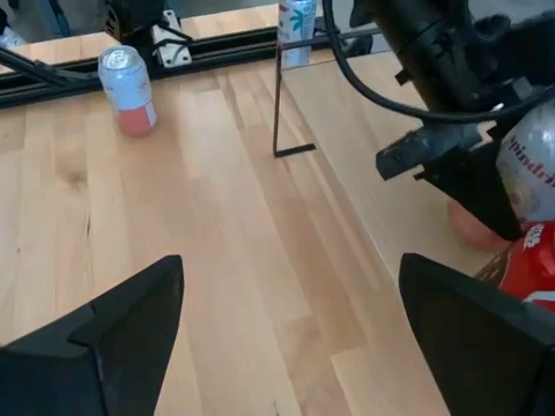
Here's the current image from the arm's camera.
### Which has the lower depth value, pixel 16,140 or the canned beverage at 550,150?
The canned beverage at 550,150

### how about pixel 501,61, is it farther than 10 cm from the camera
Yes

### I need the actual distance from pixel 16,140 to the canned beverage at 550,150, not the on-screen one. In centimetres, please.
67.0 cm

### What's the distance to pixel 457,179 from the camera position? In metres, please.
0.277 m

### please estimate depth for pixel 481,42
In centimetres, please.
25.6 cm

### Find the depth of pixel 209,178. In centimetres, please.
53.9 cm

